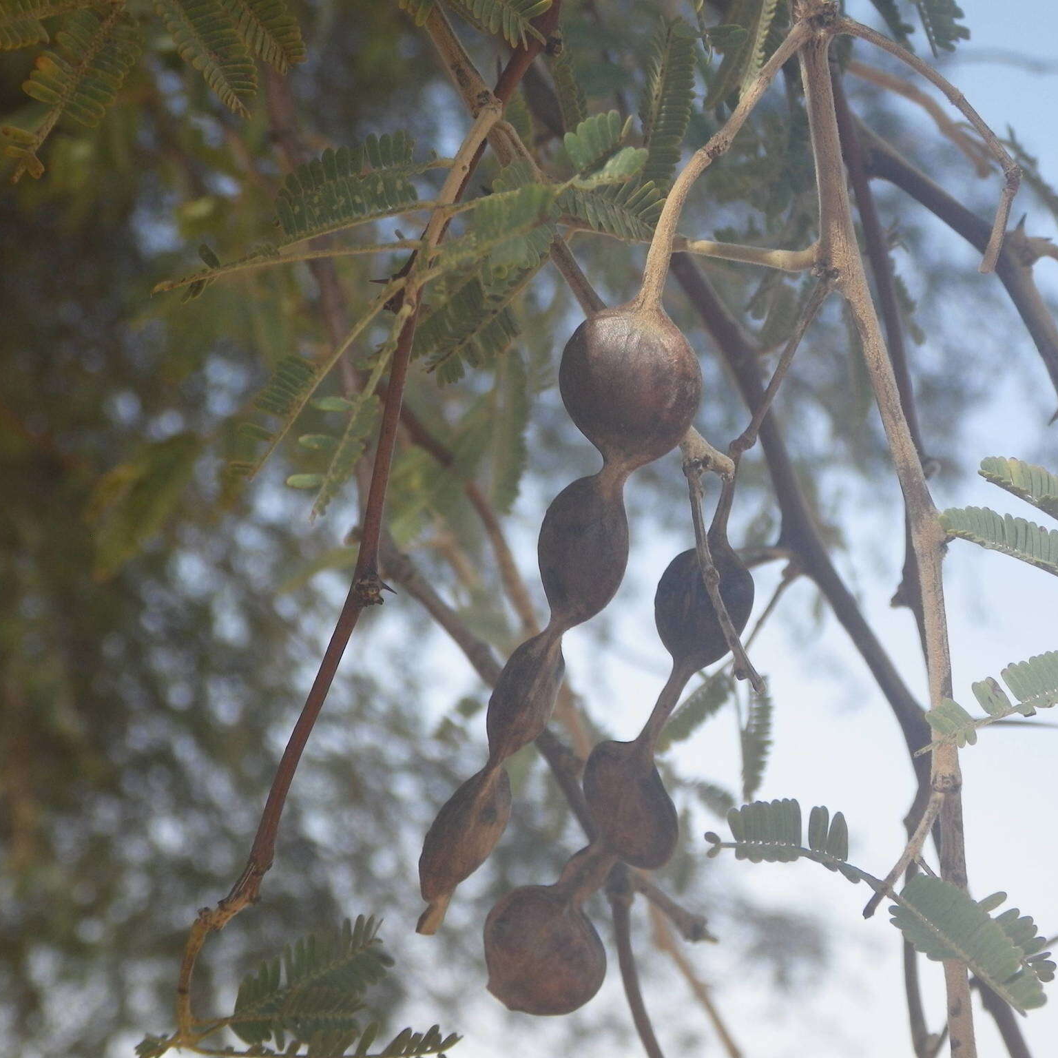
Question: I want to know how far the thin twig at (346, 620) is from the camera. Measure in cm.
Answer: Around 24.1 centimetres

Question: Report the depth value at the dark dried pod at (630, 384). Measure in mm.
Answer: Around 218 millimetres

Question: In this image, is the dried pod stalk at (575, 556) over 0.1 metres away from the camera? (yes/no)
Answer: Yes

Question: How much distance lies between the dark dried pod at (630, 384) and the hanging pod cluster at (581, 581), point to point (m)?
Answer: Around 0.026 metres

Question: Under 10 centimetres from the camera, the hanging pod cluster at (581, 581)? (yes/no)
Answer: No

